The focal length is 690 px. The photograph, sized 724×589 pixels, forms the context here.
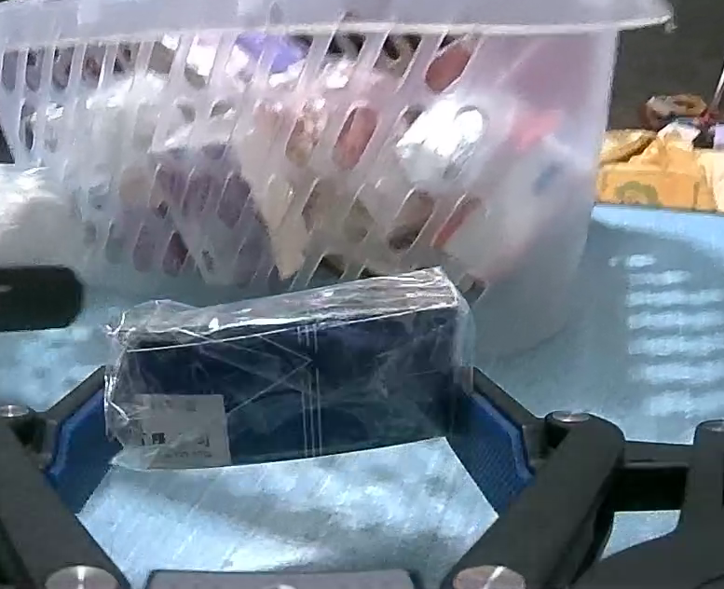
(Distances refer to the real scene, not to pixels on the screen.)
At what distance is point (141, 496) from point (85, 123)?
0.142m

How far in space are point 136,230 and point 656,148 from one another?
3.321ft

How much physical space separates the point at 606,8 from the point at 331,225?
0.115 m

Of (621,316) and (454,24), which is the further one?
(621,316)

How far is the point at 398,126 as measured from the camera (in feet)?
0.670

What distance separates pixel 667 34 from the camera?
2258mm

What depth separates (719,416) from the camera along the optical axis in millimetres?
198

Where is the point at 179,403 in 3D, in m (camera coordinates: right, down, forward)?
(-0.031, 0.019, 0.116)

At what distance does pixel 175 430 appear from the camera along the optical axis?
0.117 meters

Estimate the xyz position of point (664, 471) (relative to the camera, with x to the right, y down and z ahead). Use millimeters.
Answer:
(41, 25, 86)

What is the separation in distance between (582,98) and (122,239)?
18.8 centimetres

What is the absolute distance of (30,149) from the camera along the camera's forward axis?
26.6 cm

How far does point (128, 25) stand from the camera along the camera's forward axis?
19.9 cm

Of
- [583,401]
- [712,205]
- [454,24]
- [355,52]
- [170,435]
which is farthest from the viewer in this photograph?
[712,205]

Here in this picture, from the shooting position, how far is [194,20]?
0.190 metres

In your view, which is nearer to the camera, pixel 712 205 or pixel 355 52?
pixel 355 52

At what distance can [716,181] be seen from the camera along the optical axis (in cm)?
92.6

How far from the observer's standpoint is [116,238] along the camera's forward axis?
0.908ft

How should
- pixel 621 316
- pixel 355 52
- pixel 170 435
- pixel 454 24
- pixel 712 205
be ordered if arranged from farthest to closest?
pixel 712 205
pixel 621 316
pixel 355 52
pixel 454 24
pixel 170 435

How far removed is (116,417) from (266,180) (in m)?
0.132

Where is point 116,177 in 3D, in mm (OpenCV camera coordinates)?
(-96, -45, 256)

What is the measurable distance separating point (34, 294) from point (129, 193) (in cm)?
10.1

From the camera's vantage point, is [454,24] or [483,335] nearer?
[454,24]
